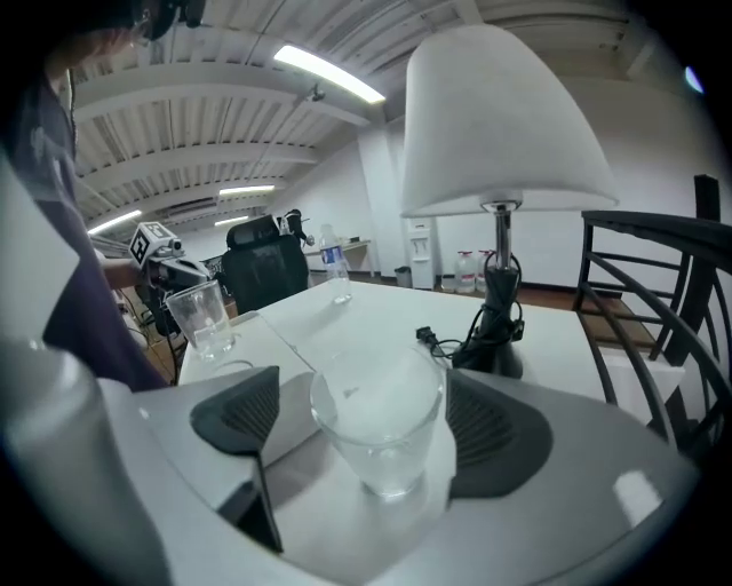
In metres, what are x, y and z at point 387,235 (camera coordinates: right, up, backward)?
(0.375, 0.815, -2.658)

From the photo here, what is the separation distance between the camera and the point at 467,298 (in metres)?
0.38

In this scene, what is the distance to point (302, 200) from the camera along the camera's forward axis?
375.1 cm

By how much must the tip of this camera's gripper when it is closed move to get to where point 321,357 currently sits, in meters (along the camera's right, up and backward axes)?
(-0.066, -0.072, -0.179)

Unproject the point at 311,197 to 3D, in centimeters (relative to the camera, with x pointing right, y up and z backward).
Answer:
(-116.7, 200.7, -355.0)

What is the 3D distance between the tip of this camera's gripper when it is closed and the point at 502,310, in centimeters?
16.4

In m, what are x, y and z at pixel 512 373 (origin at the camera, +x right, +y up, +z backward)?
(0.181, -0.106, -0.157)

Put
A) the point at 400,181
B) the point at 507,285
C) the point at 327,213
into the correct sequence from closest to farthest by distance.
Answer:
1. the point at 507,285
2. the point at 400,181
3. the point at 327,213

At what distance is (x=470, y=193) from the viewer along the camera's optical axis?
8.3 centimetres

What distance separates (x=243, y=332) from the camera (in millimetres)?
248

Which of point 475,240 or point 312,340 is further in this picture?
point 475,240

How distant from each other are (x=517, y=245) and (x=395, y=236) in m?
1.67

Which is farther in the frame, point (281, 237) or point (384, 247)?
point (384, 247)

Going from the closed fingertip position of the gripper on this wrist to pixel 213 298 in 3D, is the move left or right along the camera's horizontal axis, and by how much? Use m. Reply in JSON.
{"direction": "left", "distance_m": 0.195}

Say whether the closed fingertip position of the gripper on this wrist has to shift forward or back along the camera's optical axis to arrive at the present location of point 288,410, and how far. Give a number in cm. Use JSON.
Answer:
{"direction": "forward", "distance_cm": 2.3}

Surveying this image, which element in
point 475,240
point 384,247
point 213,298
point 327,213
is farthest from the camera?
point 327,213

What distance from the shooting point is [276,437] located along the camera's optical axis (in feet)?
0.39

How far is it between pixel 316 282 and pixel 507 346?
3731mm

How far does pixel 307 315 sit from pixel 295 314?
45 millimetres

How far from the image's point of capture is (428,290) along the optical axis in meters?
2.35

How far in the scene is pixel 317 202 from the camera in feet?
11.45

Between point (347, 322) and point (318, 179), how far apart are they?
12.510ft

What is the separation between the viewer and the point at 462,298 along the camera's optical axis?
388mm

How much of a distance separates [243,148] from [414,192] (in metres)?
3.55

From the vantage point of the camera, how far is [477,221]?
5.947 ft

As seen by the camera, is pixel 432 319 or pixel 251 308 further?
pixel 251 308

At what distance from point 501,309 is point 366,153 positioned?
3004 mm
